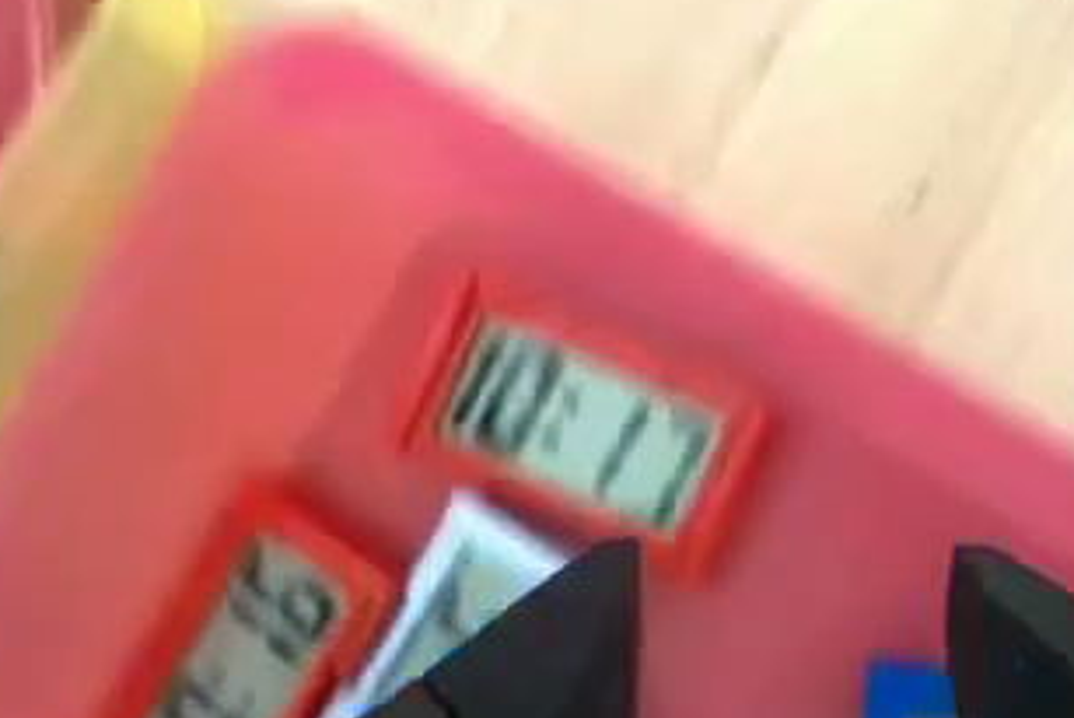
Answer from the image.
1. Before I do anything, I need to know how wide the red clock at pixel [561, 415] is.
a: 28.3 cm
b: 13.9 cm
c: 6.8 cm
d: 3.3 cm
d
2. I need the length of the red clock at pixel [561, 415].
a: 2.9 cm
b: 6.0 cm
b
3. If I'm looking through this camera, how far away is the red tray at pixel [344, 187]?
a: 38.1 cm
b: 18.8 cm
b
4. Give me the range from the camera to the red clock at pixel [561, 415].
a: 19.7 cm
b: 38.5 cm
a
